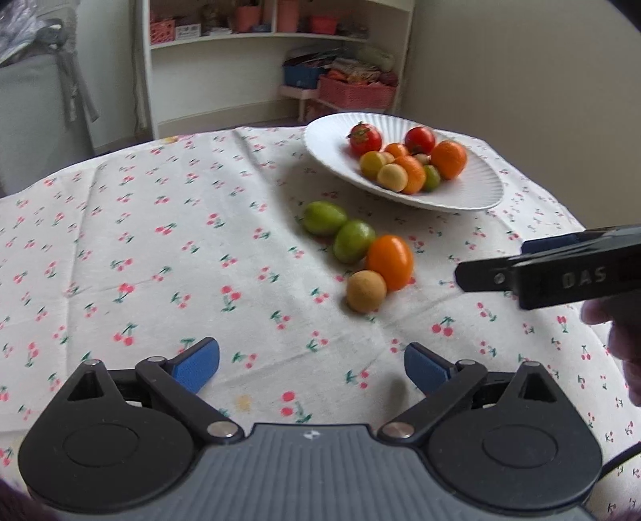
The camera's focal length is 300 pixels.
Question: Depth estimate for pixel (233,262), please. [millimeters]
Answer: ~201 mm.

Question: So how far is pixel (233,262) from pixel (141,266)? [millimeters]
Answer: ~70 mm.

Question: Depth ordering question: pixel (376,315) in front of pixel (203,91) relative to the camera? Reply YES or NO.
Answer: YES.

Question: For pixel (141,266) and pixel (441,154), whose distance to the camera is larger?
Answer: Pixel (441,154).

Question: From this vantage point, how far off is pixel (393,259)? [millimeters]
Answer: ~187 mm.

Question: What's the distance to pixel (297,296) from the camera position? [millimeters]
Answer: ~186 mm.

